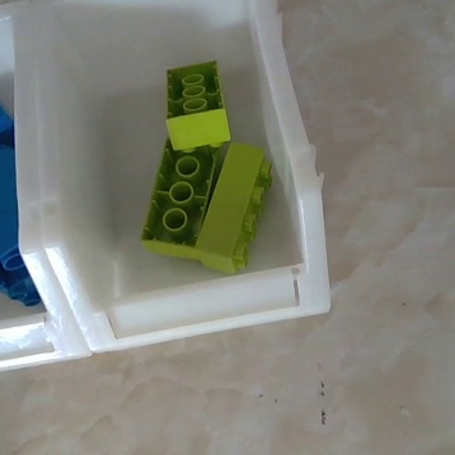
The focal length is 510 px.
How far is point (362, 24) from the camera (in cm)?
32.8
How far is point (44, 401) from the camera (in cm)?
27.4
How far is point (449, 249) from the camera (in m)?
0.275
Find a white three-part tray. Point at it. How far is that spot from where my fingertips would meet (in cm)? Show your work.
Where the fingertips would meet: pixel (236, 447), depth ≈ 9.3 cm
White three-part tray: pixel (291, 200), depth ≈ 23.4 cm
Forward = object depth - fingertip depth = 23.4 - 9.3 = 14.1 cm
Right of the fingertips ≈ 2.6 cm
Down from the fingertips ≈ -6.1 cm
Distance = sqrt(forward^2 + right^2 + down^2) = sqrt(14.1^2 + 2.6^2 + (-6.1)^2) = 15.6 cm
